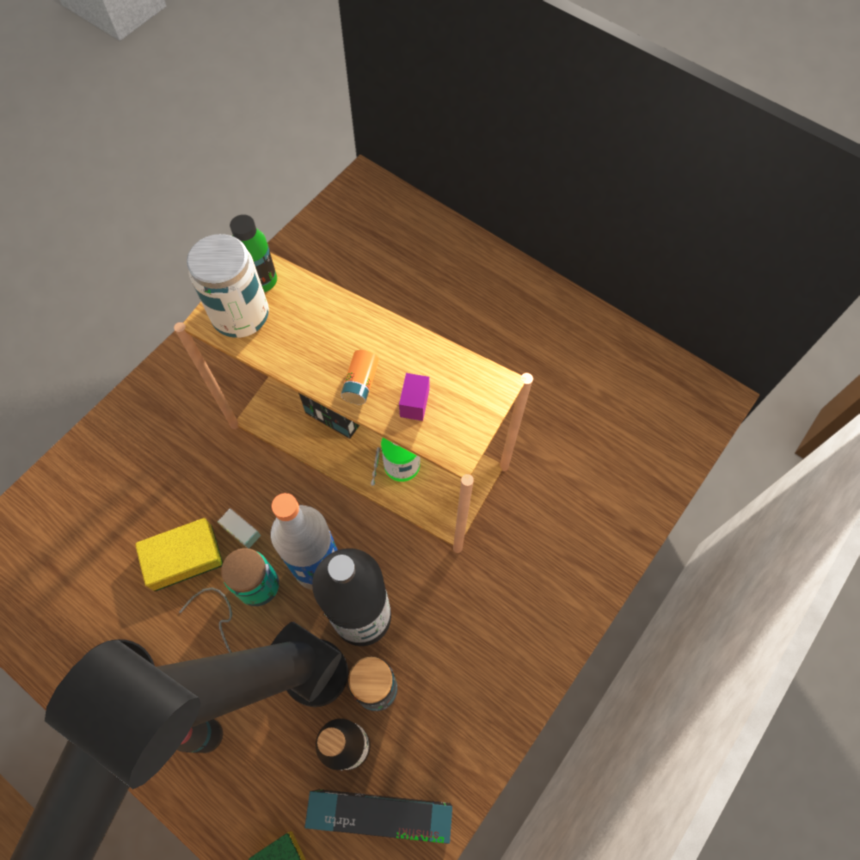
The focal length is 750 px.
Input: Compare the depth of the spot at 184,553 and the jar located at 228,285; which is closer to the camera?
Output: I'd say the jar located at 228,285.
Input: How far from the camera would you say the bottle located at 353,596 is?
Output: 35.0 in from the camera.
Input: What's the z-distance of the spot at 379,826 from the camera?
Output: Roughly 37.2 in from the viewpoint.
Input: How far are the bottle located at 353,596 and the jar located at 228,285 from each other?
Output: Somewhere around 15.6 in.
Input: Where along the depth axis is the spot at 661,537, counting from the camera?
Output: Depth: 47.0 in.
